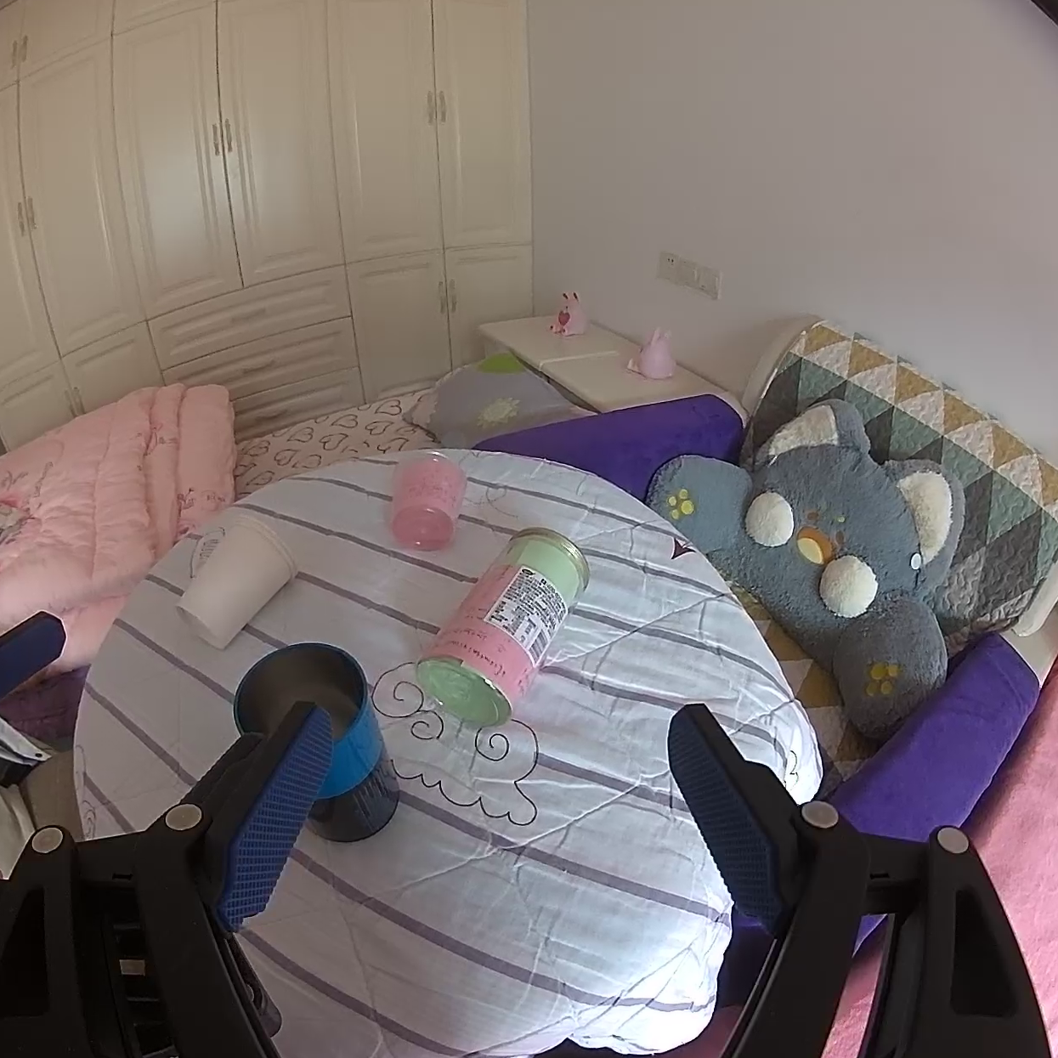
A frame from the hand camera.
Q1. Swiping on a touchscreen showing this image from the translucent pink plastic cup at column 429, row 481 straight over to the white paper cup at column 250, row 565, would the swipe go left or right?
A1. left

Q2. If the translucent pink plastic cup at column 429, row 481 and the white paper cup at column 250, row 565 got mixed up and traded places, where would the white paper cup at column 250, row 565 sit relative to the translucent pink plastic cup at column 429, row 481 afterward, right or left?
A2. right

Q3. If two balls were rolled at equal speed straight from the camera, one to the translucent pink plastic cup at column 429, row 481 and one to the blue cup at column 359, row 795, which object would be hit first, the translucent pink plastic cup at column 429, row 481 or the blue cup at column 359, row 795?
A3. the blue cup

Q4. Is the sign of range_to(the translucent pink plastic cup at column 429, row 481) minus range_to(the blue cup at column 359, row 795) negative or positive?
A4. positive

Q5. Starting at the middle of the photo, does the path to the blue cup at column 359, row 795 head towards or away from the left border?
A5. towards

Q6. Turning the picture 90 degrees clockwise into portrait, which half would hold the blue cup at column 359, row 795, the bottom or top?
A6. top

